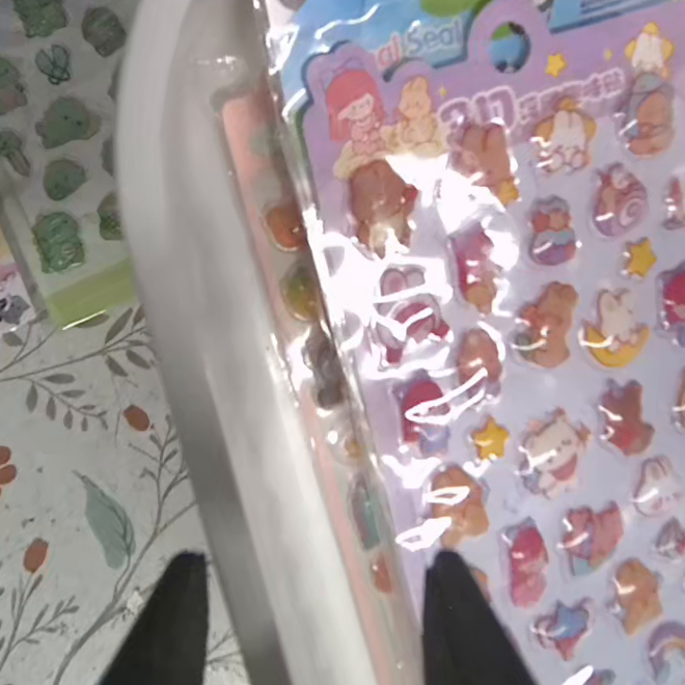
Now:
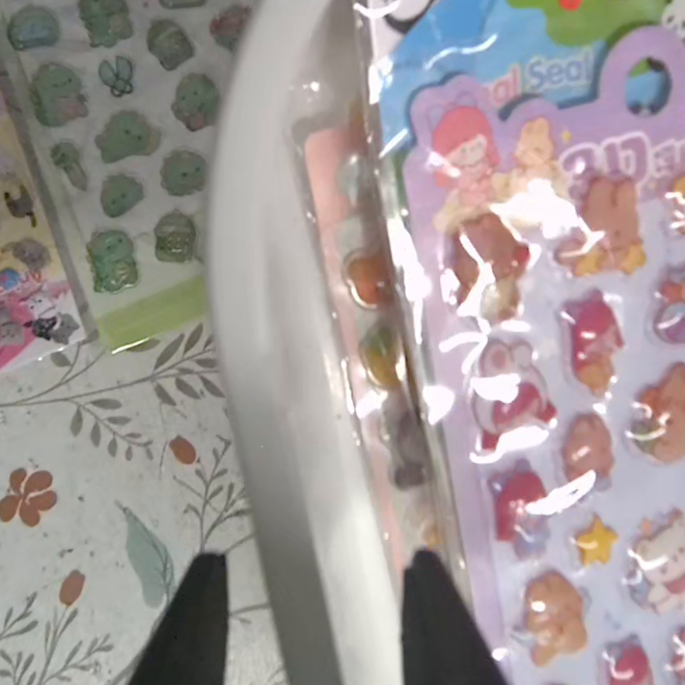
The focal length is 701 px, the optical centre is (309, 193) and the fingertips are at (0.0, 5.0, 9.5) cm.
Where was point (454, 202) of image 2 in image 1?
[348, 153]
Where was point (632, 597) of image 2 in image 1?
[525, 485]
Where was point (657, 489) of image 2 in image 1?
[541, 391]
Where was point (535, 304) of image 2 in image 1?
[424, 237]
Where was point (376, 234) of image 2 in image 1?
[287, 185]
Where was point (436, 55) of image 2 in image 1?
[324, 27]
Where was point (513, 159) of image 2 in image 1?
[397, 113]
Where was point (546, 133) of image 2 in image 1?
[424, 90]
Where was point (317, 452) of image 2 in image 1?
[243, 384]
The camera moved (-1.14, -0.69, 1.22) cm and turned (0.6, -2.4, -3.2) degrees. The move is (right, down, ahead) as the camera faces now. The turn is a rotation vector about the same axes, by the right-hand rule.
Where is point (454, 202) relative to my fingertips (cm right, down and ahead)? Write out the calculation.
Same point in image 1: (348, 153)
Lens distortion: small
With the camera's turn undone = (348, 153) rotated by (-0.6, 2.4, 3.2) degrees = (379, 163)
Parallax in x = 379 − 454 = -75 px
Pixels from centre = 379 − 309 = 70 px
Depth = (focal length × move right − pixels from centre × move ahead) ÷ parallax = (701 × (-1.14) − 70 × 1.22) ÷ (-75) = (-799.14 − 85.4) ÷ (-75) = -884.54 ÷ (-75) = 11.8 cm
Right of the camera = (x − centre x) × depth ÷ focal length = (454 − 309) × 11.8 ÷ 701 = 2.4 cm
Down from the camera = (y − centre y) × depth ÷ focal length = (202 − 193) × 11.8 ÷ 701 = 0.2 cm
Offset = (right, down, depth) − fingertips = (2.4, 0.2, 11.8) − (0.0, 5.0, 9.5) = (2.4, -4.8, 2.3) cm
Would the fingertips close on that exact spot? no
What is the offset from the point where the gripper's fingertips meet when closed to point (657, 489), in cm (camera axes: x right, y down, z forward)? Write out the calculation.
Same point in image 1: (541, 391)
Lens distortion: small
With the camera's turn undone = (541, 391) rotated by (-0.6, 2.4, 3.2) degrees = (563, 416)
Parallax in x = 563 − 657 = -94 px
Pixels from centre = 563 − 309 = 254 px
Depth = (focal length × move right − pixels from centre × move ahead) ÷ parallax = (701 × (-1.14) − 254 × 1.22) ÷ (-94) = (-799.14 − 309.88) ÷ (-94) = -1109.02 ÷ (-94) = 11.8 cm
Right of the camera ≈ 5.9 cm
Down from the camera ≈ 4.7 cm
Offset = (right, down, depth) − fingertips = (5.9, 4.7, 11.8) − (0.0, 5.0, 9.5) = (5.9, -0.3, 2.3) cm
Would the fingertips close on that exact spot? no
